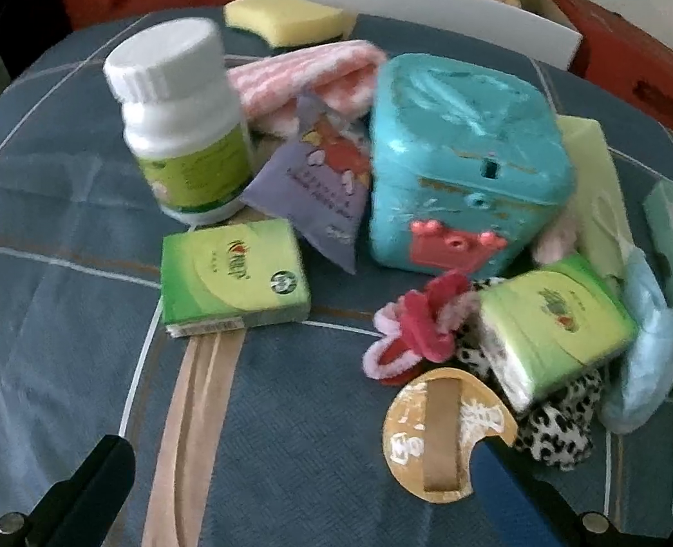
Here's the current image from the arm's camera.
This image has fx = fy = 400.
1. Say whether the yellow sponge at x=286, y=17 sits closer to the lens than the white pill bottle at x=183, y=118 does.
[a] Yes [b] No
b
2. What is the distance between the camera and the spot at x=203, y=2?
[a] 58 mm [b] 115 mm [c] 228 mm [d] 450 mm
d
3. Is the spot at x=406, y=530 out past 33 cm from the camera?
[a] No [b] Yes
a
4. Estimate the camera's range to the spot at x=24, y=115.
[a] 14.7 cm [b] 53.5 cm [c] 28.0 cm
c
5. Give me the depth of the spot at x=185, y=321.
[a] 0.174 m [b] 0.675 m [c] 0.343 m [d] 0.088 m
a
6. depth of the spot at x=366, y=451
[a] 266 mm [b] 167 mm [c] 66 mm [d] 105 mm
b
